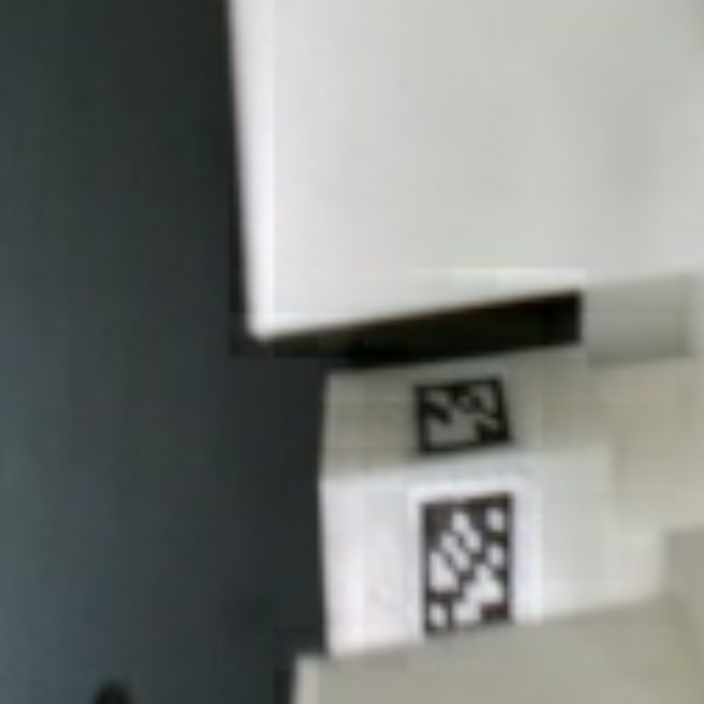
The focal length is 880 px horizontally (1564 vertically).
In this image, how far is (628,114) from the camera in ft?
0.31

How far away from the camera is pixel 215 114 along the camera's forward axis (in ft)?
0.67

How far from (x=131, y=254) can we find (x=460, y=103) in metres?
0.13

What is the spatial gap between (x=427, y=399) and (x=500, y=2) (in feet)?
0.34

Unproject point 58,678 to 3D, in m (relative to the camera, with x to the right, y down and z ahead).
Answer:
(-0.072, 0.046, 0.232)

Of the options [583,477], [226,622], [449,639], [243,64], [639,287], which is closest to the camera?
[243,64]

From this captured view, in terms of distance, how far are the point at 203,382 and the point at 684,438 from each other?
0.11 meters

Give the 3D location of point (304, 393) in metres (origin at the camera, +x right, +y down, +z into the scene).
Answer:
(-0.011, 0.006, 0.215)

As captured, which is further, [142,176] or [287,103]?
[142,176]

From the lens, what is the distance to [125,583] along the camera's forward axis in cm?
22.7

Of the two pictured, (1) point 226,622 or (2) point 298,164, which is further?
(1) point 226,622

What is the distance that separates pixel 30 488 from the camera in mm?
223

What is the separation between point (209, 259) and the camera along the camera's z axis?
0.21m

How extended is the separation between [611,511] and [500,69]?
0.320 ft

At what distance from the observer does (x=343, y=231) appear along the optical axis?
0.322 ft

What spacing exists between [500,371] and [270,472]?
5.9cm

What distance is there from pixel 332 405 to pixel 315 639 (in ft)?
0.15

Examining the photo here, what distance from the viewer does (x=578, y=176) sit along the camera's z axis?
3.78 inches

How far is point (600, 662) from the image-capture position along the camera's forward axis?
0.13 meters

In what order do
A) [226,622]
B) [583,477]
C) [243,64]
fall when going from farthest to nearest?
[226,622]
[583,477]
[243,64]

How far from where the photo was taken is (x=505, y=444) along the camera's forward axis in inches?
7.02

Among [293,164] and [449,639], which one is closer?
[293,164]

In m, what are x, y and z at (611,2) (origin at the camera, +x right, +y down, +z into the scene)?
(0.028, -0.021, 0.092)
